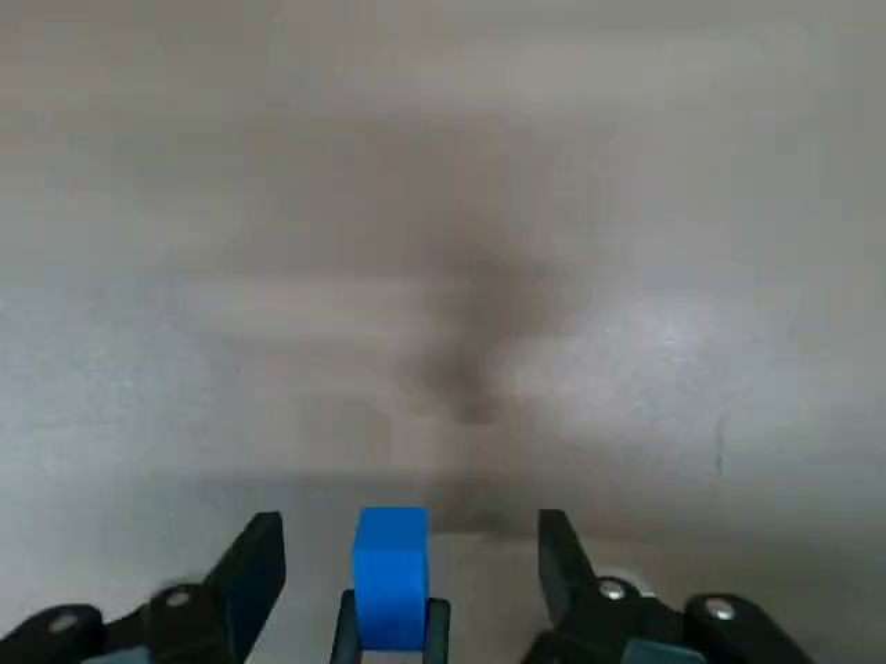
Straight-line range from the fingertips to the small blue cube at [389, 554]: 25 millimetres.
